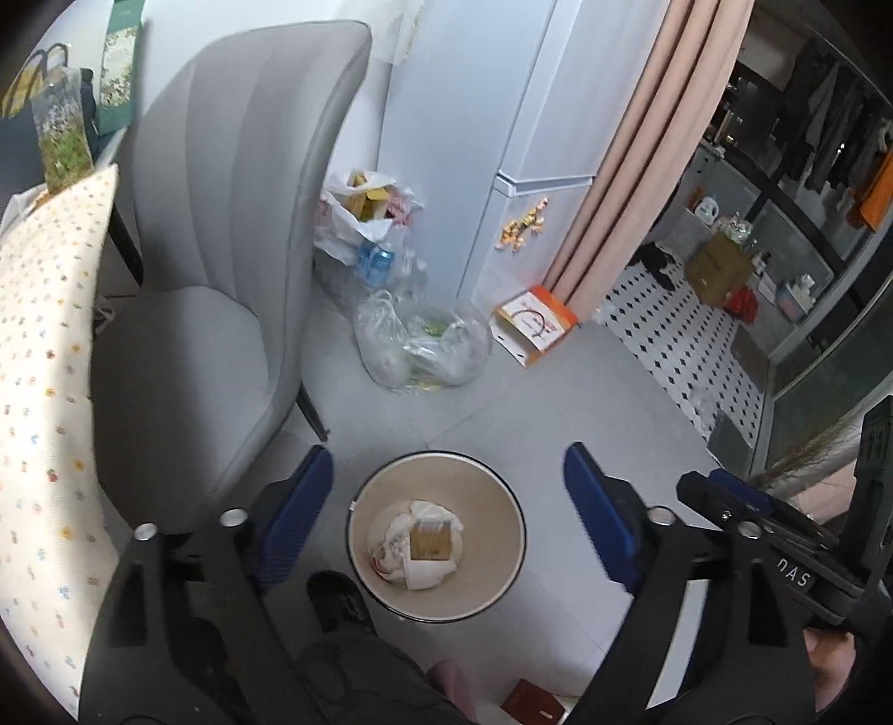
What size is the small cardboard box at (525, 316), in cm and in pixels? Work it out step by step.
Real size ≈ 21.6 cm
Opposite edges: (509, 301), (554, 345)
Apparent size = √((554 - 509)² + (345 - 301)²) = 63 px
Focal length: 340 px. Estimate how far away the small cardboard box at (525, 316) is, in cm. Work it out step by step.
Distance from the camera = focal length · real size / apparent size = 340 · 21.6 / 63 = 116.6 cm
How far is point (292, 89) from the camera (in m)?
0.264
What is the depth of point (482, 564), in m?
0.508
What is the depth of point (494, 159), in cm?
68.8
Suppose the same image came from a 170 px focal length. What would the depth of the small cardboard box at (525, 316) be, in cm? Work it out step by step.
Distance from the camera = focal length · real size / apparent size = 170 · 21.6 / 63 = 58.3 cm
